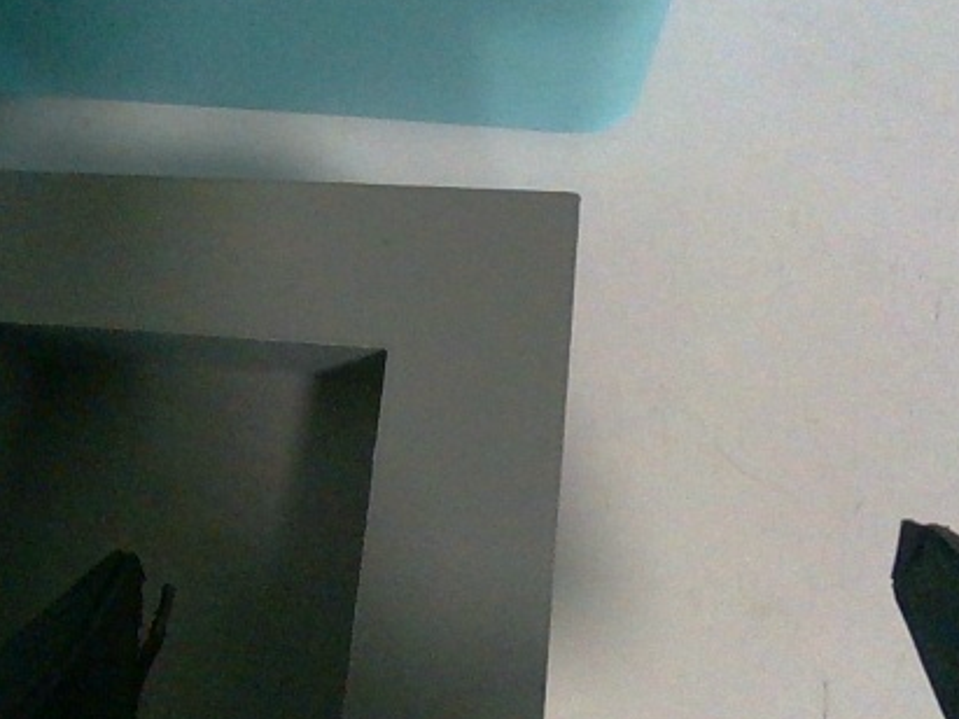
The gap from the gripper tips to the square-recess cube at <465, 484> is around 0.3 in.
